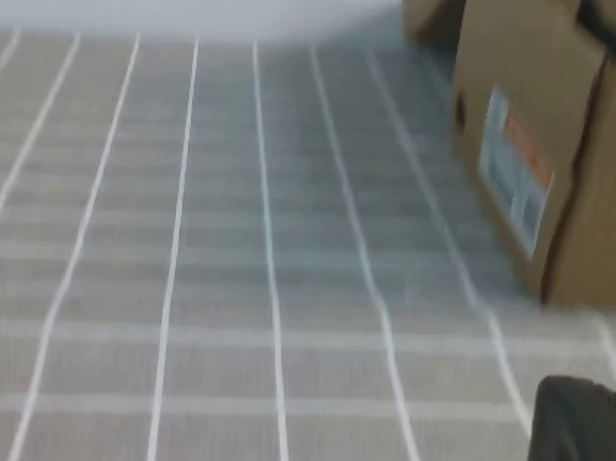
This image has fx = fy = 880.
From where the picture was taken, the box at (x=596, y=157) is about 15.0 inches away.
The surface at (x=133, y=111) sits 23.9 inches from the camera.
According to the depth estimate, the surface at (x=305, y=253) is 18.0 inches from the camera.
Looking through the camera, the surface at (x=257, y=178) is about 20.8 inches away.
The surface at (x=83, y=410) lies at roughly 13.4 inches from the camera.
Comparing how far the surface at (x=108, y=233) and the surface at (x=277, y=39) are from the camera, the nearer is the surface at (x=108, y=233).
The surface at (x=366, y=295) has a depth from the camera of 16.7 inches.
